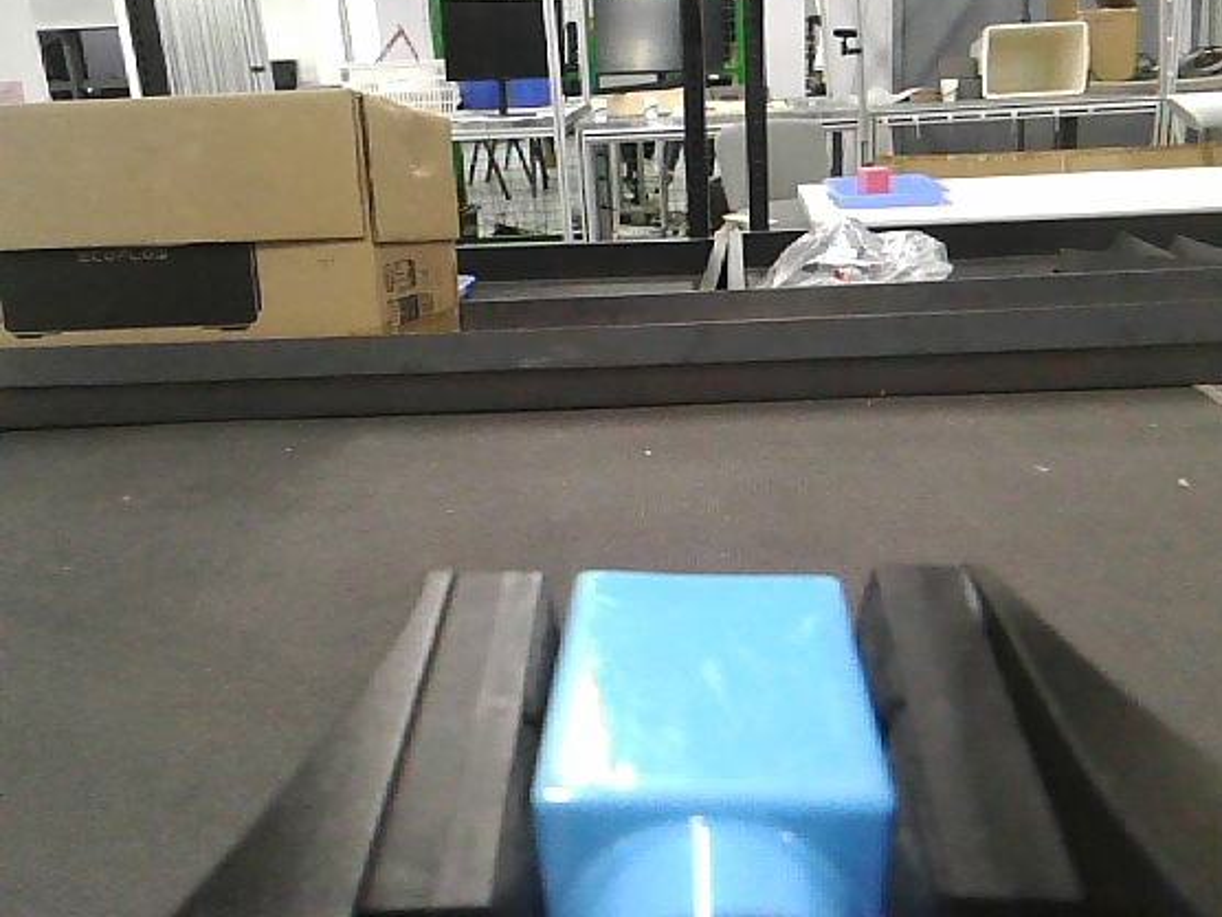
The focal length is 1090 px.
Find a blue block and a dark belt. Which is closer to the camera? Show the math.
Blue block: pixel (708, 711), depth: about 8.7 cm
Dark belt: pixel (264, 502), depth: about 83.6 cm
Compare the depths: 8.7 < 83.6
Answer: blue block
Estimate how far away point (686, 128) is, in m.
2.020
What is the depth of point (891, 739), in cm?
8.8
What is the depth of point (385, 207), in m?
1.018
